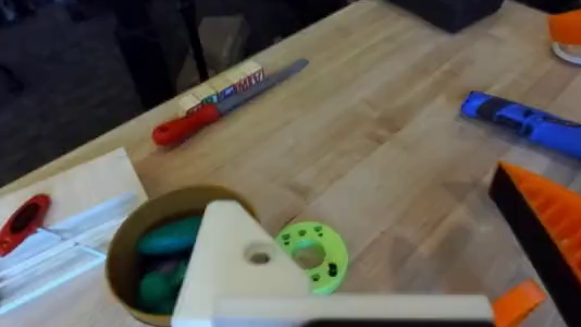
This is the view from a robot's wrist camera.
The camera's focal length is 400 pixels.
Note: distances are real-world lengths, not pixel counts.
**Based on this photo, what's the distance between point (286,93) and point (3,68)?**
Around 2125 millimetres

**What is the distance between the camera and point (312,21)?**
Around 2518 millimetres

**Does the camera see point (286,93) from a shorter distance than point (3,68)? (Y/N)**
Y

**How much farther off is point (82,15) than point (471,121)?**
Around 2023 millimetres

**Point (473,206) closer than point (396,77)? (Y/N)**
Y

